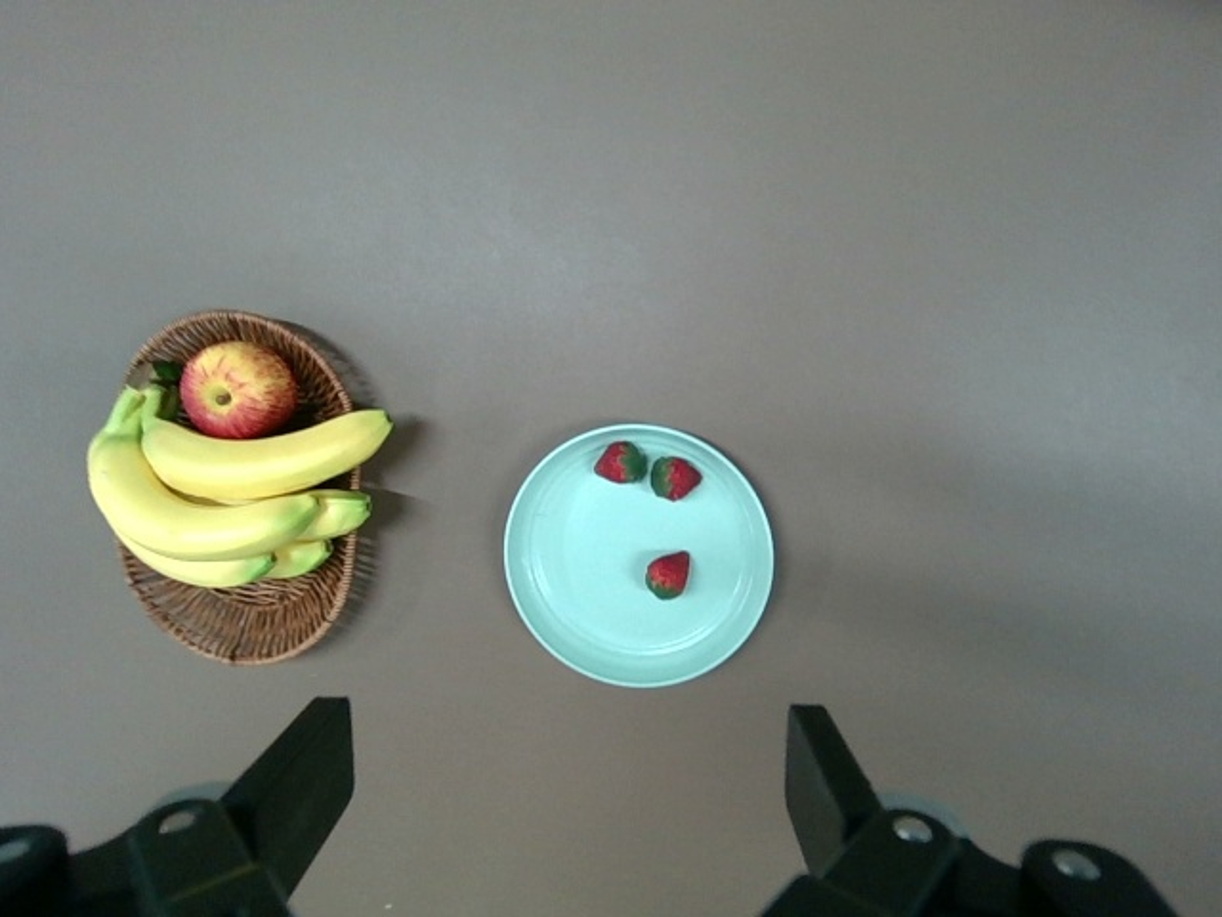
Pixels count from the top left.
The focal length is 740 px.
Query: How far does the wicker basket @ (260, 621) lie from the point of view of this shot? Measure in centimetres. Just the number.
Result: 60.6
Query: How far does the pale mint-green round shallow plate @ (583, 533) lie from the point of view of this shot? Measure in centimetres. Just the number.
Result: 56.9
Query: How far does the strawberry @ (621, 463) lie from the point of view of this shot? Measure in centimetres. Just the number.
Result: 52.7
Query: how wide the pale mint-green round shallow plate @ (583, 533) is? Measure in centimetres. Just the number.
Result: 19.8
